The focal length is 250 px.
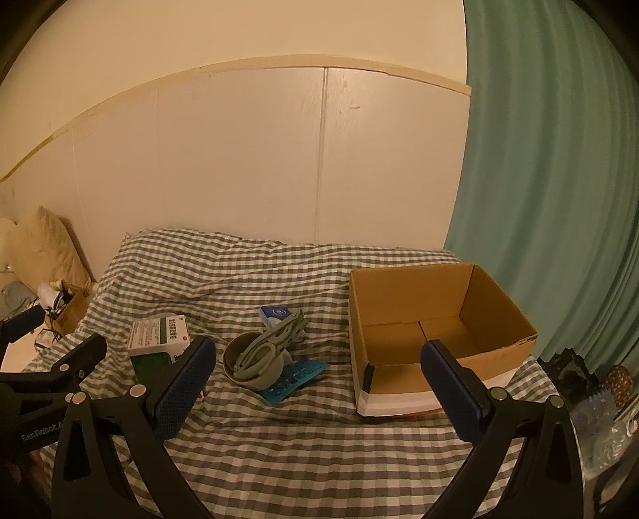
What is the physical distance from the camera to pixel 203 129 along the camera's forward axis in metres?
0.423

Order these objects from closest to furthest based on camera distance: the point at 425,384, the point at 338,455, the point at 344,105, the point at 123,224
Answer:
1. the point at 338,455
2. the point at 425,384
3. the point at 344,105
4. the point at 123,224

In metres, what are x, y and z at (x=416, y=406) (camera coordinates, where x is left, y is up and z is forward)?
(-0.101, -0.147, 0.218)

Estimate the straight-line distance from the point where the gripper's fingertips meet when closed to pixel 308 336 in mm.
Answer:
255

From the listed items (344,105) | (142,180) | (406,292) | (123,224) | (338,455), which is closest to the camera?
(338,455)

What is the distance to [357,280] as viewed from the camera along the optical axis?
34.8cm

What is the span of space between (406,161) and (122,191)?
0.714 m

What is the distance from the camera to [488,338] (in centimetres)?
29.3

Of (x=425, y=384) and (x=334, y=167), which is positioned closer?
(x=425, y=384)

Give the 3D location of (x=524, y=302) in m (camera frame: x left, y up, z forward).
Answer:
(-0.773, -0.129, 0.692)

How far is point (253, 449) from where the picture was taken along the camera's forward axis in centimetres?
18.0

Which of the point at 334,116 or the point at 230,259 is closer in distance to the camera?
the point at 334,116

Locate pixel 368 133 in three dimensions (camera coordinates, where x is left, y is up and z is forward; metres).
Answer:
(-0.094, 0.269, 0.434)

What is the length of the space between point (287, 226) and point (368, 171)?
0.213m

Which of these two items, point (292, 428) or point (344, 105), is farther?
point (344, 105)

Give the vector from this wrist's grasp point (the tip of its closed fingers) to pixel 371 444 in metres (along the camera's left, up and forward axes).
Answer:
(-0.046, -0.128, 0.054)

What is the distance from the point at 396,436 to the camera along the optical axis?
193 millimetres

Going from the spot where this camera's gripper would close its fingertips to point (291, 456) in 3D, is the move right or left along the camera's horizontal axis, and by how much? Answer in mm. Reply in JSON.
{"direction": "left", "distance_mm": 27}

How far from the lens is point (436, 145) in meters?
0.437

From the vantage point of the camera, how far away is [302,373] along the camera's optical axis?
297 millimetres

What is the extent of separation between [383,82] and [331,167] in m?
0.216

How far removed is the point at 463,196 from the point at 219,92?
0.594m

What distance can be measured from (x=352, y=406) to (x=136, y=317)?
1.388 feet

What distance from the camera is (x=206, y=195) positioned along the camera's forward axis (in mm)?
501

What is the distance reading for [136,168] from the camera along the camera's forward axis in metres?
0.453

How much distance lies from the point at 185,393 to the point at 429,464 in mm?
213

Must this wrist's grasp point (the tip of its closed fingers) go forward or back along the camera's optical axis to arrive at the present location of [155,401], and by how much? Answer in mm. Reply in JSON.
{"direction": "back", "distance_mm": 75}
